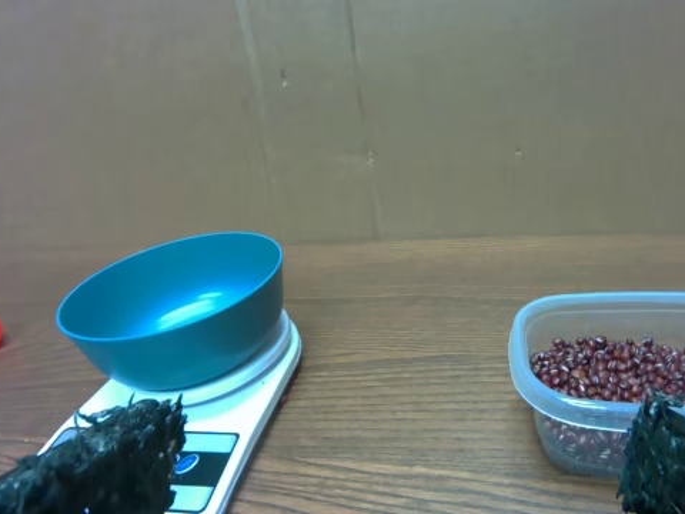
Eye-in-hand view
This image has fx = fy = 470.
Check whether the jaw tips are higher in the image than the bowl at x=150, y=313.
no
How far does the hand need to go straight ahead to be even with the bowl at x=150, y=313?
11.2 in
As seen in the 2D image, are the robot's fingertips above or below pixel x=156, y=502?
above
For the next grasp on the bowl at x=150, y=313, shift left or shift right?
left
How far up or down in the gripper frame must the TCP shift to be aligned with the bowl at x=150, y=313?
down 6.0 in
